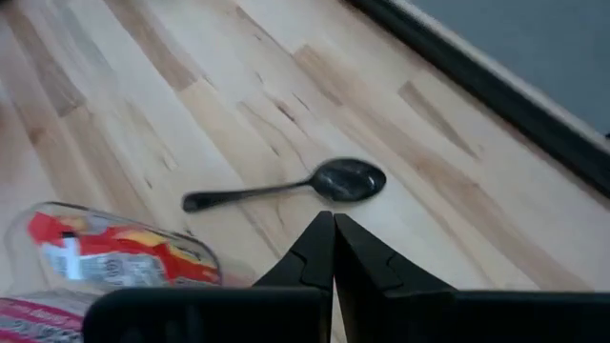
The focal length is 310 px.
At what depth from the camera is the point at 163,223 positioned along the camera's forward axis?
12.34 inches

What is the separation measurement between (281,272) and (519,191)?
28.1 centimetres

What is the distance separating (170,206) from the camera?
0.318m

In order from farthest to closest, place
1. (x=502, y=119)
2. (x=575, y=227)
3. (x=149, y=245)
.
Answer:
1. (x=502, y=119)
2. (x=575, y=227)
3. (x=149, y=245)

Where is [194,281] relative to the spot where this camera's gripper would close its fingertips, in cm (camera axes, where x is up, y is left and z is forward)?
(-4.2, 7.1, 6.1)

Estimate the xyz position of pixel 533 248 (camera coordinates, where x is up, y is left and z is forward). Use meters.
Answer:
(-0.062, -0.188, 0.252)

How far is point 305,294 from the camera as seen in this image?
0.115 feet

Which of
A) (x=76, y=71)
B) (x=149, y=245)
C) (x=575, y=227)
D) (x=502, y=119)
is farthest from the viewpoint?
(x=76, y=71)

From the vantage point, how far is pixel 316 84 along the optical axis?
0.337 m

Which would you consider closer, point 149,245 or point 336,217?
point 336,217

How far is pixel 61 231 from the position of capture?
19.0 cm

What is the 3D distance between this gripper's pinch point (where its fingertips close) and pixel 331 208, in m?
0.183

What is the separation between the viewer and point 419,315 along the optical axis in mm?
43

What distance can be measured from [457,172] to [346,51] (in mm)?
176

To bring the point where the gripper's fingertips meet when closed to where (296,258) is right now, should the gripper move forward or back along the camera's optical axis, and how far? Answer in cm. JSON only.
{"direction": "back", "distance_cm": 4.0}

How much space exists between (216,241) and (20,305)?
0.142m

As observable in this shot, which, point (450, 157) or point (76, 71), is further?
point (76, 71)

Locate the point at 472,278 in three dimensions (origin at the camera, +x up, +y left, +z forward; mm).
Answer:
(-87, -138, 252)

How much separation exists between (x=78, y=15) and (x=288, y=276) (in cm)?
55.3

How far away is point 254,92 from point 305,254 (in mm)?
302

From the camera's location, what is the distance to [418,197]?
28.1 cm

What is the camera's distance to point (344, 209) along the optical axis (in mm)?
289

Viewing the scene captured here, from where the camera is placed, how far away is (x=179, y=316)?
34 millimetres

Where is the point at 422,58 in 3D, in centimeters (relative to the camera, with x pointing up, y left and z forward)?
(12.1, -12.5, 32.6)

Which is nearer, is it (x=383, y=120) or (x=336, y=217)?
(x=336, y=217)

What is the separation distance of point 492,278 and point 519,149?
12.0 cm

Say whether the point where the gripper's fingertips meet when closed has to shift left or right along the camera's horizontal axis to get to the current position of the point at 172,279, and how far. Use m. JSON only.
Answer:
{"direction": "left", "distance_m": 0.084}
